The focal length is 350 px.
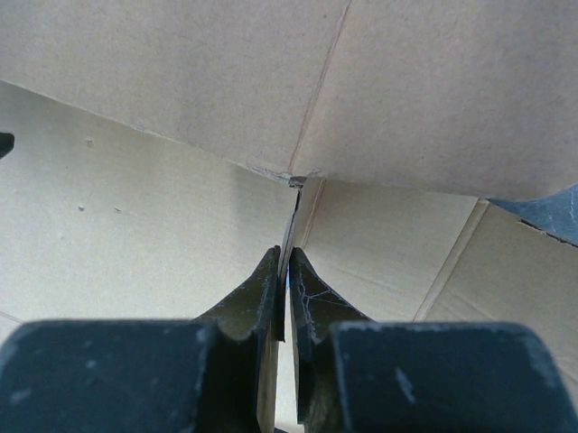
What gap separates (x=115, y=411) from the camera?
0.029 metres

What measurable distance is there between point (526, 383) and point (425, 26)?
9.6 cm

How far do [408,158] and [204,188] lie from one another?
96mm

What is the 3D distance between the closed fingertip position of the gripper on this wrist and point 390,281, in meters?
0.051

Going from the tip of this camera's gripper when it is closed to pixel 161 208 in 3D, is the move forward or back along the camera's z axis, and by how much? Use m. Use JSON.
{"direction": "forward", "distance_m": 0.026}

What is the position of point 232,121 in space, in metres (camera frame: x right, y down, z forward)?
(-0.017, -0.029, 0.106)

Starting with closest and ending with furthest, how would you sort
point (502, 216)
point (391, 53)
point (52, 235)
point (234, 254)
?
point (391, 53)
point (502, 216)
point (234, 254)
point (52, 235)

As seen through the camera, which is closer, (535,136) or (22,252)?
(535,136)

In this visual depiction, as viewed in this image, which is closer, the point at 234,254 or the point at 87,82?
the point at 87,82

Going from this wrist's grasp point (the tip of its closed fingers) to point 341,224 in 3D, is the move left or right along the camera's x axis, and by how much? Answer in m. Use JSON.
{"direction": "right", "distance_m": 0.025}

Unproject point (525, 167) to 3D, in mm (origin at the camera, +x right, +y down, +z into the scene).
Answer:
(69, -15, 102)

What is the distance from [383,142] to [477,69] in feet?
0.107

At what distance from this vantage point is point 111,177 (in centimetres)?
17.6

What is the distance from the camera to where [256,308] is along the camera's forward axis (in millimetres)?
85

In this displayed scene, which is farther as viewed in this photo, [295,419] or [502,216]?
[295,419]

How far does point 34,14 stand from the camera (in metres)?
0.104

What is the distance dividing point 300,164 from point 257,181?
0.180 feet

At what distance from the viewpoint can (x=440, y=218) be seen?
0.144 meters

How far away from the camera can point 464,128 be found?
102mm

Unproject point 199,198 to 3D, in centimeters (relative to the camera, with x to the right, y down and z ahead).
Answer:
(-4.3, -0.9, 16.8)

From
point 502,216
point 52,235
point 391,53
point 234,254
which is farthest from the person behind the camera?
point 52,235

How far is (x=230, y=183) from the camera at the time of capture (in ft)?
0.528

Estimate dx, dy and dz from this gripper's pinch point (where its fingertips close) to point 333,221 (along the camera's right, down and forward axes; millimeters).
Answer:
(22, -15, 7)

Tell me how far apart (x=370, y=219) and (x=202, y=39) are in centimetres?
9.4

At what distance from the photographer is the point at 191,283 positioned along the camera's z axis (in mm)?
190

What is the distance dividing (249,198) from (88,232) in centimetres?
10.0

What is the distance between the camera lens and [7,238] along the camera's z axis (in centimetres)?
21.3
